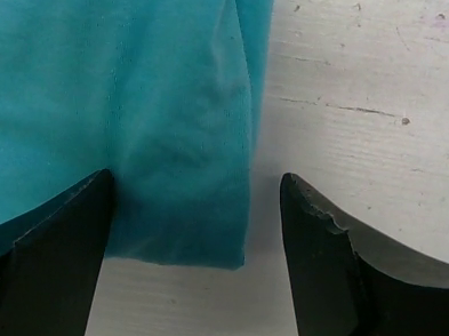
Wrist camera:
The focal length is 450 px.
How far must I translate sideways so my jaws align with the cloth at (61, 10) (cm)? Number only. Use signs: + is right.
-4
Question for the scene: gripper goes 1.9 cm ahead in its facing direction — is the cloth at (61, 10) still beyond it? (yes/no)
yes
